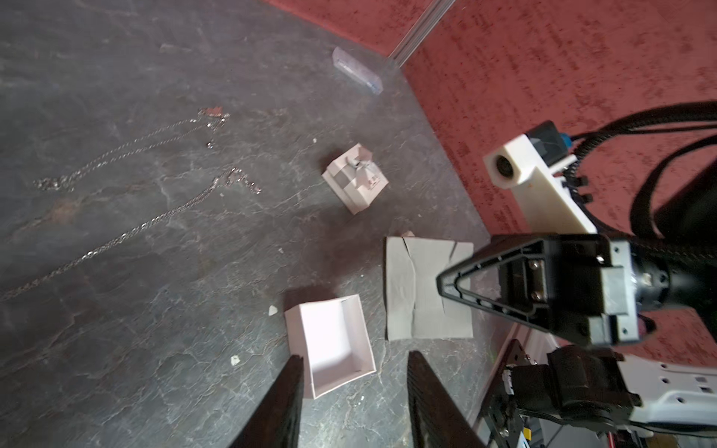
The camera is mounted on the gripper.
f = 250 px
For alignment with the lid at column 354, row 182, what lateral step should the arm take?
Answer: 0.1 centimeters left.
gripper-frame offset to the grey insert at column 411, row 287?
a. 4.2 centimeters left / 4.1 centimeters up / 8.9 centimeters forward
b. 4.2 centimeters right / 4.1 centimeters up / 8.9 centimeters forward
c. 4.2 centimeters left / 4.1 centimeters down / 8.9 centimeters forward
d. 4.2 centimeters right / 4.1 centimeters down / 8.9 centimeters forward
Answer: d
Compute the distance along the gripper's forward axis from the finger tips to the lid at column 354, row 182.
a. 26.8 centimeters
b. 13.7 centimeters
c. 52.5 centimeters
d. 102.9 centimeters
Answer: a
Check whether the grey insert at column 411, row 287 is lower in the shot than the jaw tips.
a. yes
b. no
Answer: b
